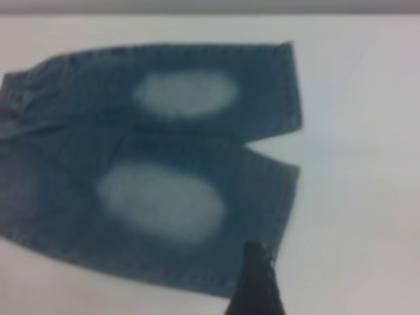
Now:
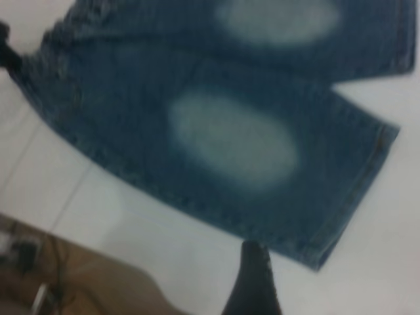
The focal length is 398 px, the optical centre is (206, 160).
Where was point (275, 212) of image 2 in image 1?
[211, 259]
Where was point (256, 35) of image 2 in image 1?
[171, 110]
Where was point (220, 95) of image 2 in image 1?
[146, 163]
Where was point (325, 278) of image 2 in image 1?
hidden
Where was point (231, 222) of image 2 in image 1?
[171, 277]
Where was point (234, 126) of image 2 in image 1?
[162, 189]
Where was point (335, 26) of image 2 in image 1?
[236, 97]
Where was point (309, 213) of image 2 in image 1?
[240, 255]
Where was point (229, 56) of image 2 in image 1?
[149, 130]
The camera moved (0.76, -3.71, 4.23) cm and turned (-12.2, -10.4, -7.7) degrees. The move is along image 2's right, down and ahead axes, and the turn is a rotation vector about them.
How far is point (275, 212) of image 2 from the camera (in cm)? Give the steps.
In image 1: (211, 259)
Lens distortion: small
With the camera's turn undone = (211, 259) rotated by (12.2, 10.4, 7.7) degrees = (275, 178)
Parallax in y = 178 - 212 = -34 px
Pixels from centre = 178 - 160 = 18 px
Depth = (focal length * move down - pixels from centre * move ahead) / parallax = (398 * (-3.71) - 18 * 4.23) / (-34) = (-1476.58 - 76.14) / (-34) = -1552.72 / (-34) = 45.7 cm
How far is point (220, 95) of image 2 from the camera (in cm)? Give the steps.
In image 1: (146, 163)
Lens distortion: small
With the camera's turn undone = (146, 163) rotated by (12.2, 10.4, 7.7) degrees = (224, 74)
Parallax in y = 74 - 95 = -21 px
Pixels from centre = 74 - 160 = -86 px
Depth = (focal length * move down - pixels from centre * move ahead) / parallax = (398 * (-3.71) - (-86) * 4.23) / (-21) = (-1476.58 - (-363.78)) / (-21) = -1112.8 / (-21) = 53.0 cm
